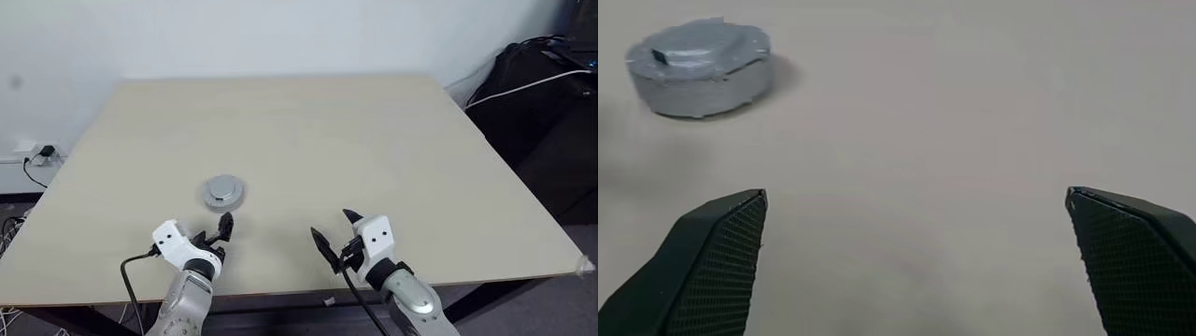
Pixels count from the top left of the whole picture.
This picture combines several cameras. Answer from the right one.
Edge to edge, the lid at [701, 81] spans 3.2 inches.
